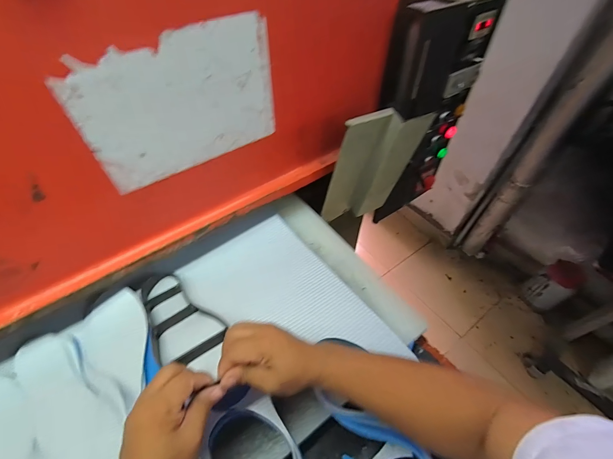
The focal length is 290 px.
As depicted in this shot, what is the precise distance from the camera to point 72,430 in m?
0.368

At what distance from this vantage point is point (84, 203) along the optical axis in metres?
0.397

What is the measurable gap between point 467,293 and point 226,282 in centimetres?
158.9

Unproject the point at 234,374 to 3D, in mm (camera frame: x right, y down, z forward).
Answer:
(-80, 160, 322)

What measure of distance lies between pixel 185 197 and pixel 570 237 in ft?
5.751

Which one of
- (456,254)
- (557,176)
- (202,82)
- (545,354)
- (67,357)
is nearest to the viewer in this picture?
(202,82)

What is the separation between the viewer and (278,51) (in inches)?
18.37

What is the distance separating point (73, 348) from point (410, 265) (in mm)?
1568

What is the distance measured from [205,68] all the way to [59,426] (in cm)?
48.9

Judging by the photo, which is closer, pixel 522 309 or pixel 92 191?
pixel 92 191

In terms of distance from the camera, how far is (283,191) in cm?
57.1

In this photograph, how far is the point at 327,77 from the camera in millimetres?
499

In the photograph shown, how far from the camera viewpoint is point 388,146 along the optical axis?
0.556 meters

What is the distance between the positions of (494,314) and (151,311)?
5.767 ft

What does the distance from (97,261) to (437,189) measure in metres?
1.675

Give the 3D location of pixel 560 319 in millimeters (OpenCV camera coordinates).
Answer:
(1304, 463, 1501)

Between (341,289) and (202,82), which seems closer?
(202,82)

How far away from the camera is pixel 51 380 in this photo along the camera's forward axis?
1.320 ft

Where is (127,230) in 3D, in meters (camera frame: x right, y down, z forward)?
(-0.283, 0.001, 0.461)

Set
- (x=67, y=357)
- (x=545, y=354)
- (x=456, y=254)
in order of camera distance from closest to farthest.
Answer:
(x=67, y=357)
(x=545, y=354)
(x=456, y=254)

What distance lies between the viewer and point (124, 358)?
410mm

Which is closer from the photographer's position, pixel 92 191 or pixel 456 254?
pixel 92 191

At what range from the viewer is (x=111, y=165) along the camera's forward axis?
0.366 metres
